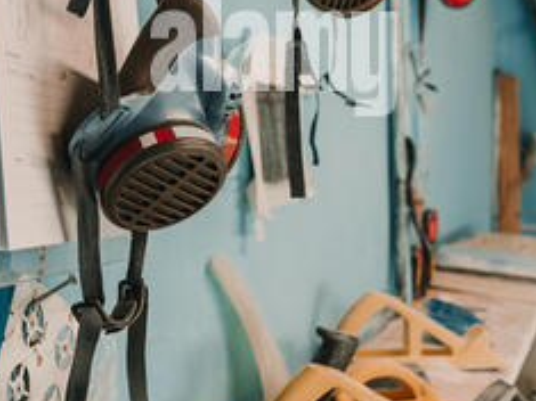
Question: The wooden plank near (x=507, y=153) or the respirator elastic strap near (x=85, y=354): which one is nearer the camera?
Answer: The respirator elastic strap.

Question: I'm curious how long the wooden plank near (x=507, y=153) is. Report lengths in feet.
Answer: 1.3ft.

Question: More than 0.1ft wide: is that true of the wooden plank near (x=507, y=153)? Answer yes or no.
Answer: Yes.

